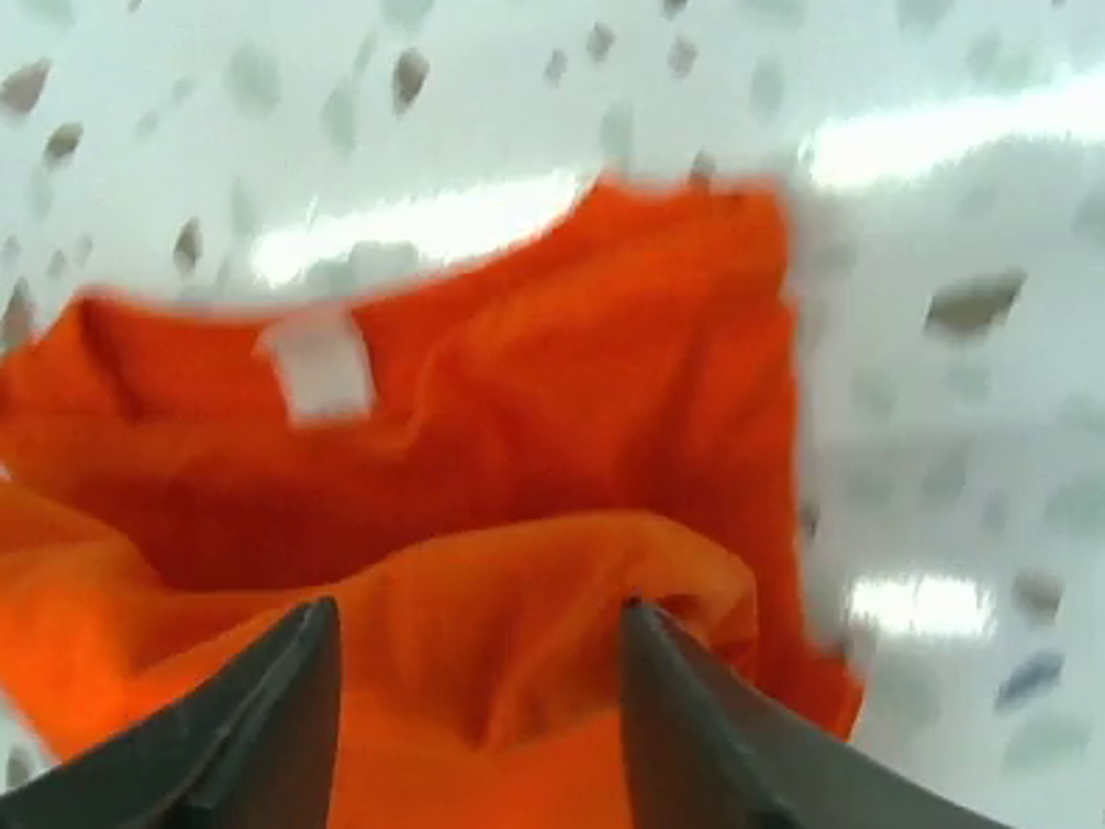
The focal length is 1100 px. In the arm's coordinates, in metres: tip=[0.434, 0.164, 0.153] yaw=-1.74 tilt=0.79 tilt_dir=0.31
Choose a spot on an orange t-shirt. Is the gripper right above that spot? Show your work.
Orange t-shirt: at (570, 447)
Spot straight below the gripper: (695, 480)
Gap right in the picture: about -0.028 m
Gap up in the picture: about 0.006 m
Picture right, in the arm's axes = (cos(yaw), sin(yaw)) = (cos(-1.74), sin(-1.74)) = (-0.168, -0.986)
Picture up, in the arm's axes = (-sin(yaw), cos(yaw)) = (0.986, -0.168)
Move = gap right * picture right + gap up * picture up = -0.028 * (-0.168, -0.986) + 0.006 * (0.986, -0.168) = (0.011, 0.027) m
New position = tip + move = (0.434, 0.164) + (0.011, 0.027) = (0.445, 0.191) m
Distance to move = sqrt(0.011^2 + 0.027^2) = 0.029 m
Lined up (within 0.02 m)? 0.029 >= 0.02, so no
